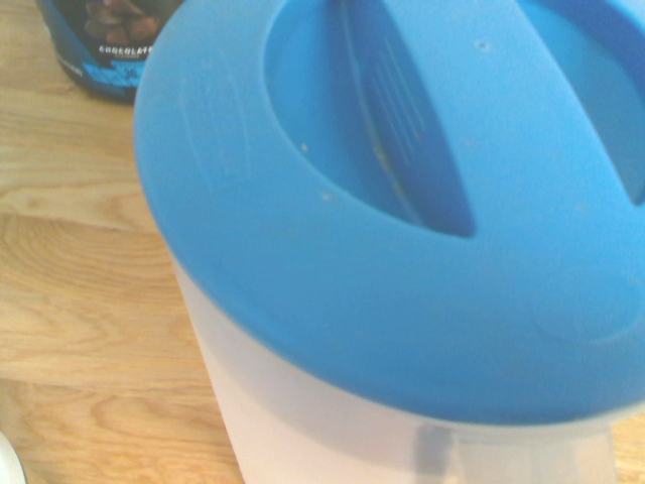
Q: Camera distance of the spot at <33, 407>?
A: About 31.6 cm
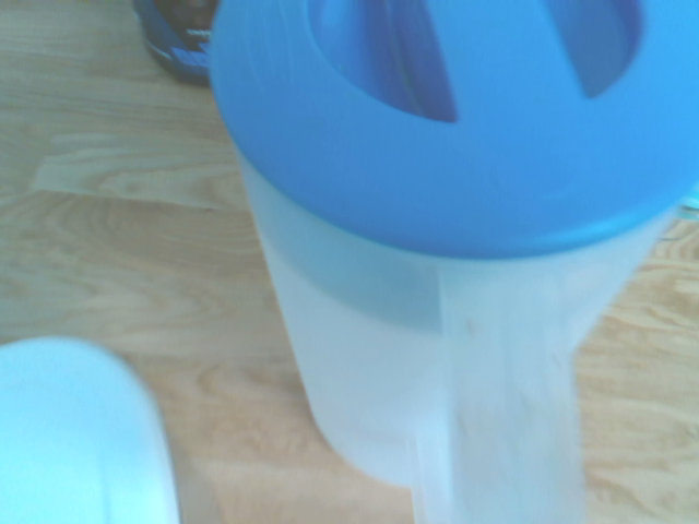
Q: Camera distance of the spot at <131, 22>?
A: About 50.0 cm
